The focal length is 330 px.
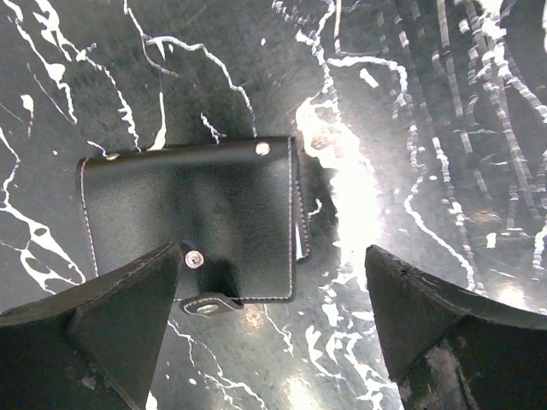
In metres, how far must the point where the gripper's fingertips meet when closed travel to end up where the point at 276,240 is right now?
0.021

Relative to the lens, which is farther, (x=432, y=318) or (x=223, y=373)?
(x=223, y=373)

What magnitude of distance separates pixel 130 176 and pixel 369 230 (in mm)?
127

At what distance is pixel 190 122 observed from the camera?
166mm

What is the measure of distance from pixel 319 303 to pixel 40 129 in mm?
172

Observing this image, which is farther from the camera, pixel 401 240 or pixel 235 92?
pixel 401 240

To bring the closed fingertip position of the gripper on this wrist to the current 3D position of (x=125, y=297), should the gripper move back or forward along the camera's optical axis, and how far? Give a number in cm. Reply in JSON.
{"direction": "back", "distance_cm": 5.4}

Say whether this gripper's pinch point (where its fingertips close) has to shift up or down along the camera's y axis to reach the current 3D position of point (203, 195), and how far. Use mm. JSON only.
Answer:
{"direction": "up", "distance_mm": 26}

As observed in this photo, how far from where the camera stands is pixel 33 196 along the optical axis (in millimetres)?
171

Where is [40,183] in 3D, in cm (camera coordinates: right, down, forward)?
(-12.1, -1.3, 17.0)

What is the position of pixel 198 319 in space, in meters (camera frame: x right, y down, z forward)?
(-0.044, 0.064, 0.190)

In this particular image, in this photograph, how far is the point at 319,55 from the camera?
16.1 cm

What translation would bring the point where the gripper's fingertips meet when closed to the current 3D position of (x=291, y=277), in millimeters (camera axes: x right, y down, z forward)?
(10, 17, 24)

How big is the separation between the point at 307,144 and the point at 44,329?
0.446ft

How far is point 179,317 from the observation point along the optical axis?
19.0cm

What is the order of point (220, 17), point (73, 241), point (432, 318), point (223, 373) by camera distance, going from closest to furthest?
point (432, 318) → point (220, 17) → point (73, 241) → point (223, 373)

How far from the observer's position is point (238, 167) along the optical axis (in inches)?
6.28

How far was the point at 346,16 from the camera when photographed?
0.158 meters

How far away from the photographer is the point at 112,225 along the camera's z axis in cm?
17.0

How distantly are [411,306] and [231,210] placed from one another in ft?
0.312

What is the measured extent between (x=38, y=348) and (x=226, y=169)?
0.111 m

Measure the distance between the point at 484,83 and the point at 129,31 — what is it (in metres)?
0.176

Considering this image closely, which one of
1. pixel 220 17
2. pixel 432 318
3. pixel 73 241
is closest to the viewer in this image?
pixel 432 318

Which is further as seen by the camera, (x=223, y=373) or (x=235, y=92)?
(x=223, y=373)

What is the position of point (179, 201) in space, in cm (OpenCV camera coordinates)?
(-4.7, -0.3, 16.4)

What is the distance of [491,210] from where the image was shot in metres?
0.182

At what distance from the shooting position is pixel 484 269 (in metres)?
0.190
